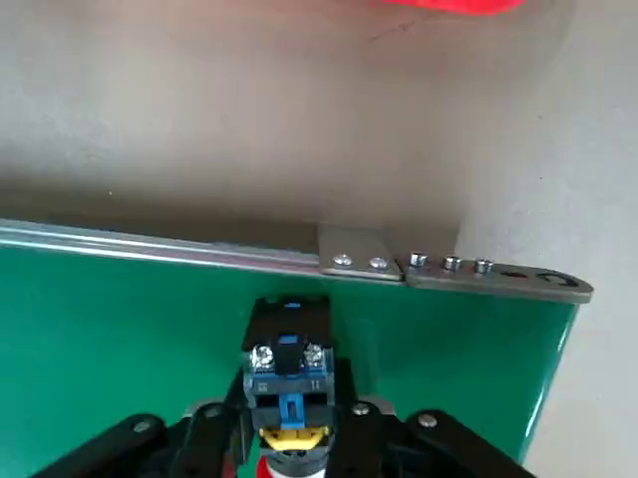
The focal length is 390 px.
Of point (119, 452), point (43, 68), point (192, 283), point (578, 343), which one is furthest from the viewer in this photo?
point (578, 343)

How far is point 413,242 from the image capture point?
0.222 m

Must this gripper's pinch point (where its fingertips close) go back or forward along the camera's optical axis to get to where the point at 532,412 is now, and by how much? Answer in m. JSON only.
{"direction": "forward", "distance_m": 0.020}

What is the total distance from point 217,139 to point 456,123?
126 mm

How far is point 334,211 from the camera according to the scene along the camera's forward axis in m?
0.216

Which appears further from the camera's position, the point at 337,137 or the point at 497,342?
the point at 337,137

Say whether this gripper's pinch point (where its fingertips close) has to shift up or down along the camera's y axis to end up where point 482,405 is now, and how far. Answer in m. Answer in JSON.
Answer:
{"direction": "down", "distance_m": 0.020}

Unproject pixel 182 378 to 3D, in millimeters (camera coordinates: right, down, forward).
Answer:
(-60, 60, 167)

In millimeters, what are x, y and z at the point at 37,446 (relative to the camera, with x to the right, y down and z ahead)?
(-130, 95, 176)

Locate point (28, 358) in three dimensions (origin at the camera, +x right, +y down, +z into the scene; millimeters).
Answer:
(-124, 50, 163)

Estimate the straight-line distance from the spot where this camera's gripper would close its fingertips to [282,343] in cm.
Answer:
3.8

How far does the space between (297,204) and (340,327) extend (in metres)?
0.080

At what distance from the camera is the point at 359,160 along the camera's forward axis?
0.207m

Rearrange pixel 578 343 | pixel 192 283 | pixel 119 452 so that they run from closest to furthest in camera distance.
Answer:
pixel 119 452, pixel 192 283, pixel 578 343

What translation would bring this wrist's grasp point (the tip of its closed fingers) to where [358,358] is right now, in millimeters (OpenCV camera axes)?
(25, -4, 9)

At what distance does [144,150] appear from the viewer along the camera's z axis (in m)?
0.204

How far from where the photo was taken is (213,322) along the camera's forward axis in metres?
0.159

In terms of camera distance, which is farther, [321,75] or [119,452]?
[321,75]

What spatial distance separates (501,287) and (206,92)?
167 mm

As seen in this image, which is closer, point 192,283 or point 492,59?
point 192,283

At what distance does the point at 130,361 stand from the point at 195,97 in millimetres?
131

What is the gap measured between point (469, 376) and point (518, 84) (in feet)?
0.486

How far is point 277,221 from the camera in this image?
217mm

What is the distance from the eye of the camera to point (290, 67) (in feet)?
0.632

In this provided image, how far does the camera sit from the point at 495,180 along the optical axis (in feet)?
0.695

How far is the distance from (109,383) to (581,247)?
0.259m

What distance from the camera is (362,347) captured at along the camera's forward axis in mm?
163
